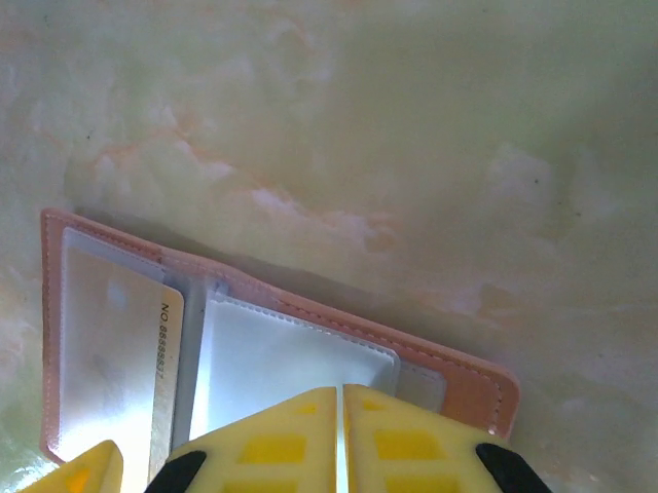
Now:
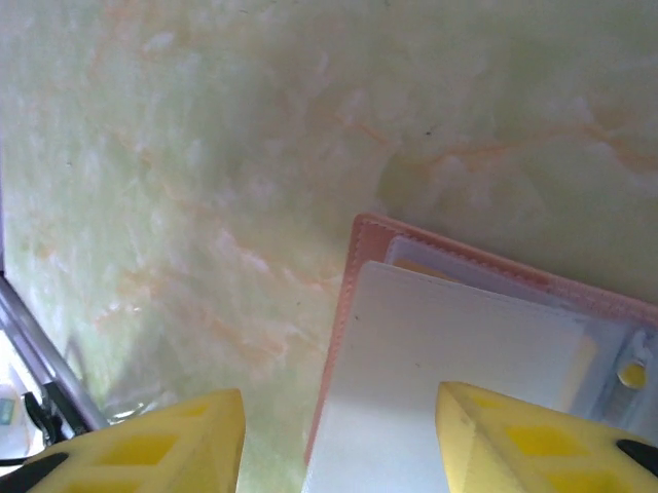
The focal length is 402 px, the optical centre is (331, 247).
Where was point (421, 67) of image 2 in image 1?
[76, 80]
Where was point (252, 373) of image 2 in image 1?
[0, 375]
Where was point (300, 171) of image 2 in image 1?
[9, 174]
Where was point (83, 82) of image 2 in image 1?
out of view
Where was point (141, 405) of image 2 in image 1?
out of view
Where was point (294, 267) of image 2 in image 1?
[18, 265]
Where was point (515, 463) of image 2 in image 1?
on the gripper
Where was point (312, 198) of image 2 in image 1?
[21, 200]
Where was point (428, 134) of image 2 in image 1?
[88, 137]
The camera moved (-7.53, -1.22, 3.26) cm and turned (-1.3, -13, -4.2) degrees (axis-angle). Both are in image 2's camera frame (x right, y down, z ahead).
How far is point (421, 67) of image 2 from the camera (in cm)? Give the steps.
Same point in image 1: (76, 80)
Lens distortion: small
Corrected for the turn = (76, 80) rotated by (1.3, 13, 4.2) degrees = (199, 74)
Parallax in x = 199 − 421 = -222 px
Pixels from centre = 199 − 331 = -132 px
Depth = (focal length × move right − pixels from centre × move ahead) ÷ parallax = (402 × (-7.53) − (-132) × 3.26) ÷ (-222) = (-3027.06 − (-430.32)) ÷ (-222) = -2596.74 ÷ (-222) = 11.7 cm
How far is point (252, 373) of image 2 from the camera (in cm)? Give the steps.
Same point in image 1: (0, 375)
Lens distortion: small
Corrected for the turn = (0, 375) rotated by (1.3, 13, 4.2) degrees = (126, 330)
Parallax in x = 126 − 252 = -126 px
Pixels from centre = 126 − 331 = -205 px
Depth = (focal length × move right − pixels from centre × move ahead) ÷ parallax = (402 × (-7.53) − (-205) × 3.26) ÷ (-126) = (-3027.06 − (-668.3)) ÷ (-126) = -2358.76 ÷ (-126) = 18.7 cm
